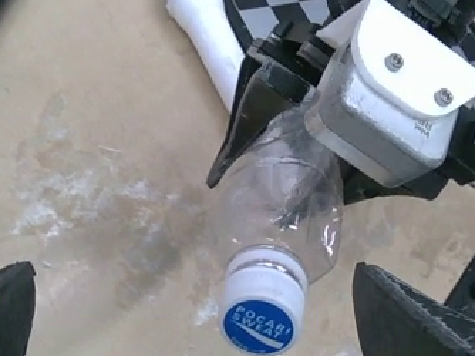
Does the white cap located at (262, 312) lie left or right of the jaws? right
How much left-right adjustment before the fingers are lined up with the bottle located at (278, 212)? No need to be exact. right by 3 centimeters
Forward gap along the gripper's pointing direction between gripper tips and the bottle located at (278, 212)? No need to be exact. 5 centimeters
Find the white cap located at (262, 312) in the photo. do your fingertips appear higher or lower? higher
